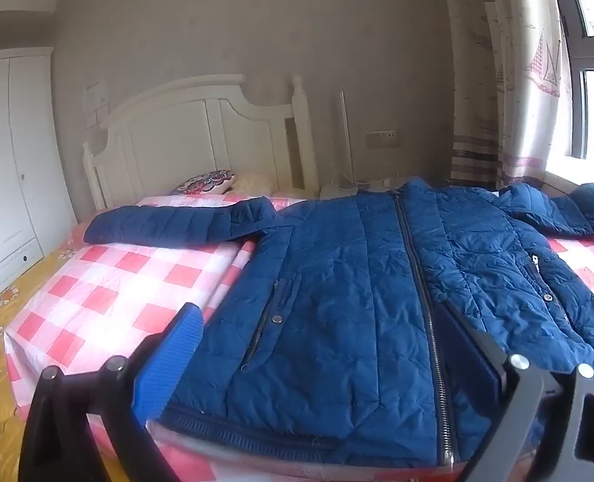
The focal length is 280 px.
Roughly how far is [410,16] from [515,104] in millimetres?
847

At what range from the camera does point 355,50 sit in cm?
106.7

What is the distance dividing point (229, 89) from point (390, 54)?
2.623 ft

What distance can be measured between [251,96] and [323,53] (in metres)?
0.411

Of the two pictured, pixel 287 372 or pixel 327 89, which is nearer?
pixel 287 372

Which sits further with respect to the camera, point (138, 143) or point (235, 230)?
point (138, 143)

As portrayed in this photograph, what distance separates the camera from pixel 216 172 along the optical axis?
4.001ft

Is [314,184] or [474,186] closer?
[474,186]

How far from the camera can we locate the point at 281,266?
431 millimetres

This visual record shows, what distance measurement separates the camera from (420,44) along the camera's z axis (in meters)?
0.996

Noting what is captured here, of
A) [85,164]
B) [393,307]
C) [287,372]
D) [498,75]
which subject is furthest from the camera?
[85,164]

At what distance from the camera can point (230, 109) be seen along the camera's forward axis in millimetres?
1223

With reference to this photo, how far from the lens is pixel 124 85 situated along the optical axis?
4.001 ft

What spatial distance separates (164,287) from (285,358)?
10.50 inches

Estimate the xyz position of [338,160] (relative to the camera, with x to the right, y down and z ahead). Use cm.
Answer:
(20.1, -39.2, 131.1)

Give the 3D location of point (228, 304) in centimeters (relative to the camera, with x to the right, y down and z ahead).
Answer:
(-9.3, 8.6, 35.7)

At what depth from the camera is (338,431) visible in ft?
0.563

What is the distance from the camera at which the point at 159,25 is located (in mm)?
1057

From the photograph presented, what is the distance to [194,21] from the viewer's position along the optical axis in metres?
1.049

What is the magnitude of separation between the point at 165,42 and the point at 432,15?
4.646ft

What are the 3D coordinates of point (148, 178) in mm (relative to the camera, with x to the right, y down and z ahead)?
(-877, -353, 1433)

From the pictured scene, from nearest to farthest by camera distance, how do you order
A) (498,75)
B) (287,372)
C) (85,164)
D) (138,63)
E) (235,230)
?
(287,372) < (235,230) < (498,75) < (138,63) < (85,164)

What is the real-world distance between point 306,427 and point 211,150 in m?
1.369
